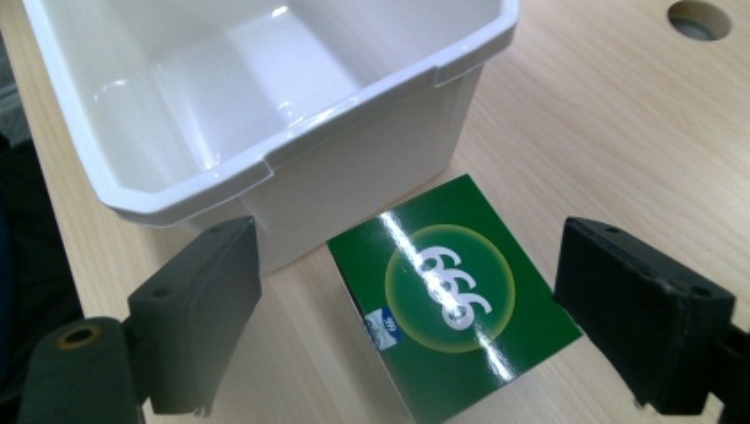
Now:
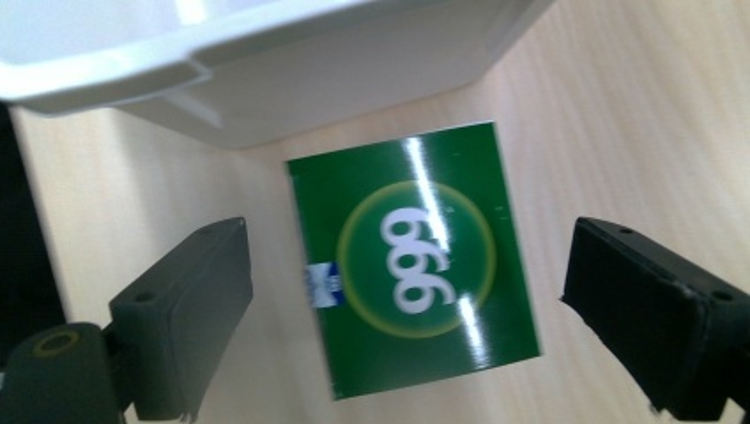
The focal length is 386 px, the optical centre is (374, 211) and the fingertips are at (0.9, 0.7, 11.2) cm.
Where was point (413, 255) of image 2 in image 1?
[447, 281]
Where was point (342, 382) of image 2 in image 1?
[418, 414]
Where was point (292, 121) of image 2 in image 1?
[319, 225]
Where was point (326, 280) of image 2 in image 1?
[383, 323]
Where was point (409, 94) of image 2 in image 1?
[399, 190]
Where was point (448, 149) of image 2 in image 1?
[444, 199]
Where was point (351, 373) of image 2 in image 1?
[423, 402]
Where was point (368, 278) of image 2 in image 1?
[417, 310]
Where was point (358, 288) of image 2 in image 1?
[411, 322]
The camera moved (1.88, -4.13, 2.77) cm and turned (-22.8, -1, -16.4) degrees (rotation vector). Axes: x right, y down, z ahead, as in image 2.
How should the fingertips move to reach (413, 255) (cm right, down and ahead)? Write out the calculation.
Match in image 1: (447, 281)
Lens distortion: small
With the camera's turn undone = (447, 281) rotated by (22.8, 1, 16.4) degrees = (453, 146)
Disparity in y = 146 - 255 = -109 px
Pixels from centre = 146 - 211 = -65 px
Depth = (focal length * move down - pixels from centre * move ahead) / disparity = (386 * (-4.13) - (-65) * 2.77) / (-109) = (-1594.18 - (-180.05)) / (-109) = -1414.13 / (-109) = 13.0 cm
Right of the camera = (x - centre x) * depth / focal length = (413 - 374) * 13.0 / 386 = 1.3 cm
Down from the camera = (y - centre y) * depth / focal length = (255 - 211) * 13.0 / 386 = 1.5 cm
Offset = (right, down, depth) - fingertips = (1.3, 1.5, 13.0) - (0.9, 0.7, 11.2) = (0.4, 0.8, 1.8) cm
Between the fingers? maybe
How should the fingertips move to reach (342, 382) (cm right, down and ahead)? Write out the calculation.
Match in image 1: (418, 414)
Lens distortion: small
With the camera's turn undone = (418, 414) rotated by (22.8, 1, 16.4) degrees = (387, 251)
Disparity in y = 251 - 382 = -131 px
Pixels from centre = 251 - 211 = 40 px
Depth = (focal length * move down - pixels from centre * move ahead) / disparity = (386 * (-4.13) - 40 * 2.77) / (-131) = (-1594.18 - 110.8) / (-131) = -1704.98 / (-131) = 13.0 cm
Right of the camera = (x - centre x) * depth / focal length = (342 - 374) * 13.0 / 386 = -1.1 cm
Down from the camera = (y - centre y) * depth / focal length = (382 - 211) * 13.0 / 386 = 5.8 cm
Offset = (right, down, depth) - fingertips = (-1.1, 5.8, 13.0) - (0.9, 0.7, 11.2) = (-2.0, 5.1, 1.8) cm
Between the fingers? no
